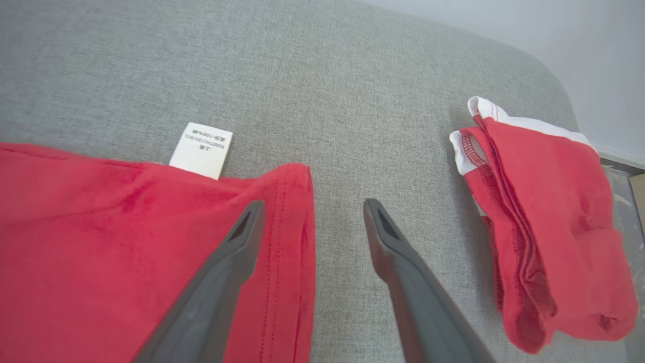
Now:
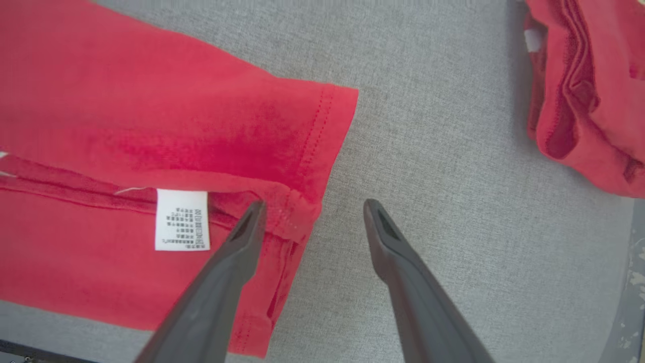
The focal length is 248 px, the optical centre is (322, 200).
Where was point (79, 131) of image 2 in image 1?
out of view
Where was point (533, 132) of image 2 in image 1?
[501, 306]
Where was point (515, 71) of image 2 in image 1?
[470, 240]
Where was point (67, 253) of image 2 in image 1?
out of view
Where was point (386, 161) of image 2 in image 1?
out of view
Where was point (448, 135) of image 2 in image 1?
hidden
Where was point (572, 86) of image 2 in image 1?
[528, 278]
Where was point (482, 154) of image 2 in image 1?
hidden
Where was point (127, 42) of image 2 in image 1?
[79, 339]
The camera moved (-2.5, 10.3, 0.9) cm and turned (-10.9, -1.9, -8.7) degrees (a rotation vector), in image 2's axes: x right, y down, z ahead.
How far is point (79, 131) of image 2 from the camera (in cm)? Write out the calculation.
In image 1: out of view, so can't triangulate
Depth by eye ≈ 11.3 cm
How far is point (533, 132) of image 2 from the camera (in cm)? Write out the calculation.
In image 1: (501, 306)
Lens distortion: small
Without the rotation = (501, 306) rotated by (10.9, 1.9, 8.7) degrees = (487, 280)
Parallax in y = 280 − 132 = 148 px
Pixels from centre = 280 − 200 = 80 px
Depth = (focal length × move down − pixels from centre × move ahead) / parallax = (248 × 10.3 − 80 × 0.9) / 148 = (2554.4 − 72) / 148 = 2482.4 / 148 = 16.8 cm
